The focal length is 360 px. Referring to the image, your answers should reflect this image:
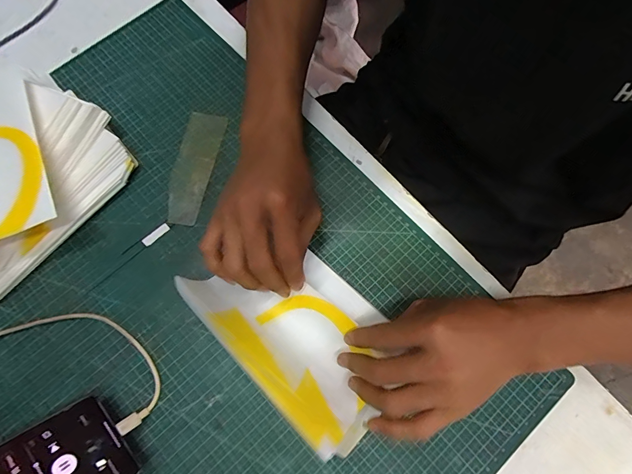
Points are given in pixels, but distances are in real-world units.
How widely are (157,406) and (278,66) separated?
31.4 centimetres

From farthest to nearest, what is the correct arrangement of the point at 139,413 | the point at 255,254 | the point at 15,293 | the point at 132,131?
1. the point at 132,131
2. the point at 15,293
3. the point at 139,413
4. the point at 255,254

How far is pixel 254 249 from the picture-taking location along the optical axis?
0.908ft

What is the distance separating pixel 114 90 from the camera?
42.1cm

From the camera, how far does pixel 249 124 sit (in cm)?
32.2

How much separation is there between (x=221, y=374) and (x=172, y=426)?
5.7 centimetres

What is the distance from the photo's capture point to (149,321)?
1.120ft

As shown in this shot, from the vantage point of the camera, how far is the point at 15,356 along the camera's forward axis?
342 mm

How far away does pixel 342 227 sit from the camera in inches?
13.97

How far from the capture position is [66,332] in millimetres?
344

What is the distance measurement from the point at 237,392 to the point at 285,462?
6.9 centimetres

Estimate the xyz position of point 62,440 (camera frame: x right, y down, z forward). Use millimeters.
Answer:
(-189, 152, 278)

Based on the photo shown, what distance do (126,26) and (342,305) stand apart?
0.410 metres

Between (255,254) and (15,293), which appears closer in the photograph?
(255,254)

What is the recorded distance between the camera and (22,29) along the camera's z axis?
463mm

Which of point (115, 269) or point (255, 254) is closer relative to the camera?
point (255, 254)

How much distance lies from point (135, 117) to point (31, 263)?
7.01 inches

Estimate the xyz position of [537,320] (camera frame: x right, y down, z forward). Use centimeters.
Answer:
(16.2, 6.1, 25.7)

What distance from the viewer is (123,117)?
40.8cm

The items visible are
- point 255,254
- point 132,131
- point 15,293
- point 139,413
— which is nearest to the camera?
point 255,254

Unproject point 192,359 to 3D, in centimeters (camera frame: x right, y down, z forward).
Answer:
(-10.9, 11.0, 32.9)

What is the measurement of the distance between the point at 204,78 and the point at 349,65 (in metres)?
0.792

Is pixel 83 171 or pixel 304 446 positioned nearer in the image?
pixel 304 446
